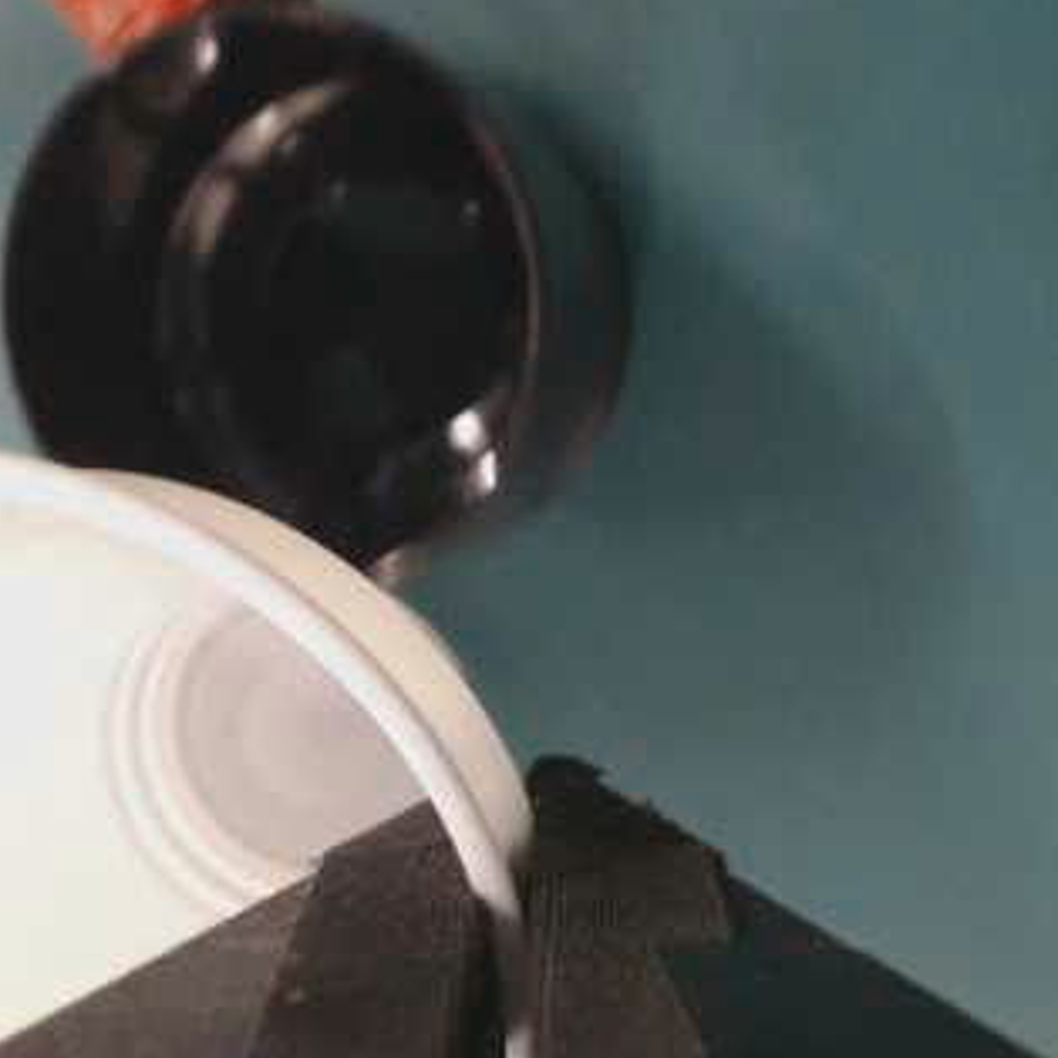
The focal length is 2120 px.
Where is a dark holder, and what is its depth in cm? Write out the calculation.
Pixel: (311, 291)
Endpoints: (28, 176), (615, 384)
Apparent span = √((615 - 28)² + (384 - 176)²) = 623 px
Real span ≈ 8.6 cm
Depth = focal length · real span / apparent span = 2120 · 8.6 / 623 = 29.3 cm
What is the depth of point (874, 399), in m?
0.315
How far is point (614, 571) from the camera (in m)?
0.328
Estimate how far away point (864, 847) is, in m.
0.330
